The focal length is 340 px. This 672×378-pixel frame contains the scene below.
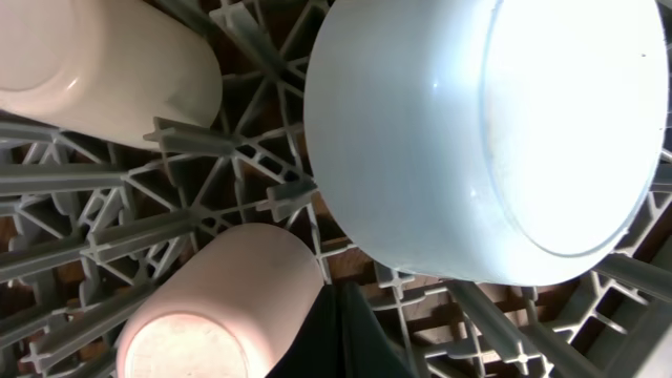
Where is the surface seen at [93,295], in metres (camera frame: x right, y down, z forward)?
(-0.152, 0.069, 0.215)

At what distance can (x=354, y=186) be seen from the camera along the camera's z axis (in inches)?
3.89

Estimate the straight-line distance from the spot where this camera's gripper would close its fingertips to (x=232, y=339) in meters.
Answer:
0.04

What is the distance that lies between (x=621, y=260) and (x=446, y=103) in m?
0.16

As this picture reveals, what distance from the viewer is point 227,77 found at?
201 mm

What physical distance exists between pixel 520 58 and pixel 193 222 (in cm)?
19.1

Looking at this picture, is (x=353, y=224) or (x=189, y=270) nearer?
(x=353, y=224)

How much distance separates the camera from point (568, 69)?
8.0 centimetres

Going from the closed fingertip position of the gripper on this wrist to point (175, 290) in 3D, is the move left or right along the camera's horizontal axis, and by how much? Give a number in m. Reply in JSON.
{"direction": "left", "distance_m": 0.058}

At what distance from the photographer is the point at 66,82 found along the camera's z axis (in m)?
0.12

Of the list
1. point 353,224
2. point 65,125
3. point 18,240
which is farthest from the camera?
point 18,240

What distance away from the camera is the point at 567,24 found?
78mm

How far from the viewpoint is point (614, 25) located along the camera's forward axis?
3.32 inches

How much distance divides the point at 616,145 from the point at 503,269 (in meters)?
0.05

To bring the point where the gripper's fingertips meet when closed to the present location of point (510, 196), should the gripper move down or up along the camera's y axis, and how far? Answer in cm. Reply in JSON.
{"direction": "up", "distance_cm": 3.3}

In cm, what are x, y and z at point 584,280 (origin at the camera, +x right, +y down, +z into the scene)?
(15.0, 5.6, 20.1)

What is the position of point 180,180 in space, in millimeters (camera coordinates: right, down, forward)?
(-95, -5, 211)

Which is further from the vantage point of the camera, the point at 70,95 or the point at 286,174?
the point at 286,174

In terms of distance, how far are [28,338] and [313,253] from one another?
0.21 metres

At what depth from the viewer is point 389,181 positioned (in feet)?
0.29

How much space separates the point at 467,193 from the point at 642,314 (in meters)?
0.20

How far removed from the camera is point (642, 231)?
189 mm

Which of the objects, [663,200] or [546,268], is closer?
[546,268]

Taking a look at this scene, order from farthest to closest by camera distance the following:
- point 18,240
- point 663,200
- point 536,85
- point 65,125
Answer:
point 18,240, point 663,200, point 65,125, point 536,85

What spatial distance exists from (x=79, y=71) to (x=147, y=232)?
0.08 metres

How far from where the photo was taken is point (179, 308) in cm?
11.8

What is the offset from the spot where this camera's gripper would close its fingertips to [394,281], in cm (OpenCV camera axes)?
(3.5, 1.8, 9.6)
